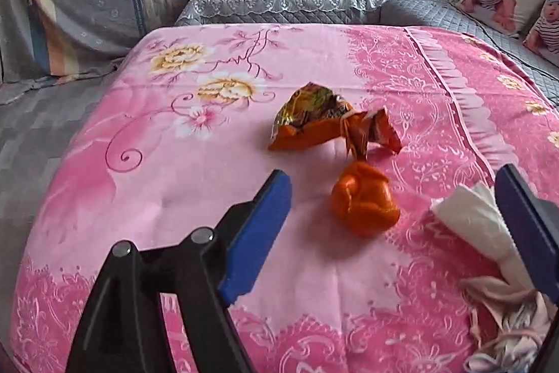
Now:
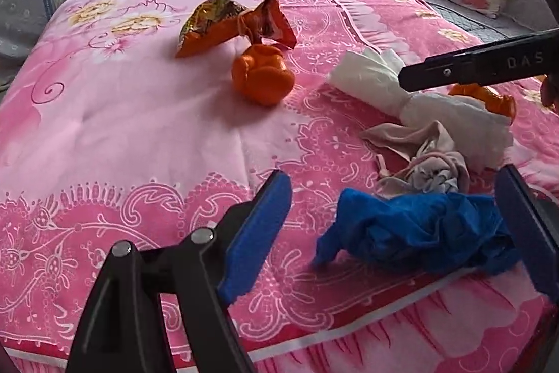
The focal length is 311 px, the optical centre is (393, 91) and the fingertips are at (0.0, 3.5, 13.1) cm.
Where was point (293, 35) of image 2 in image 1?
[399, 141]
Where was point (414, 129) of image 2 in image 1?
[512, 290]
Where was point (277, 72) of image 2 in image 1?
[381, 213]
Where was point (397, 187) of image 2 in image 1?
[486, 363]
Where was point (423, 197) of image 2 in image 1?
out of view
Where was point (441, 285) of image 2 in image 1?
out of view
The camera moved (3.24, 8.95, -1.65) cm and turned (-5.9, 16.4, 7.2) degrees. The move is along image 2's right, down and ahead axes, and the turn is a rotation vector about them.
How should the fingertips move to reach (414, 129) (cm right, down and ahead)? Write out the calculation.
Match in image 1: (512, 290)
Lens distortion: too large to triangulate
Depth ≈ 23.7 cm
Right of the camera = (x - centre x) · depth / focal length = (414 - 393) · 23.7 / 311 = 1.6 cm
Down from the camera = (y - centre y) · depth / focal length = (129 - 91) · 23.7 / 311 = 2.9 cm
From the fingertips = (right, down, depth) - fingertips = (1.6, 2.9, 23.7) - (0.0, 3.5, 13.1) = (1.6, -0.6, 10.6) cm
Would closing now pinch that exact spot? no
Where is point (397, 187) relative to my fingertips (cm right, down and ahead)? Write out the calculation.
Match in image 1: (486, 363)
Lens distortion: too large to triangulate
Depth ≈ 17.5 cm
Right of the camera ≈ 0.3 cm
Down from the camera ≈ 5.6 cm
From the fingertips = (right, down, depth) - fingertips = (0.3, 5.6, 17.5) - (0.0, 3.5, 13.1) = (0.3, 2.1, 4.4) cm
Would closing now pinch that exact spot? no
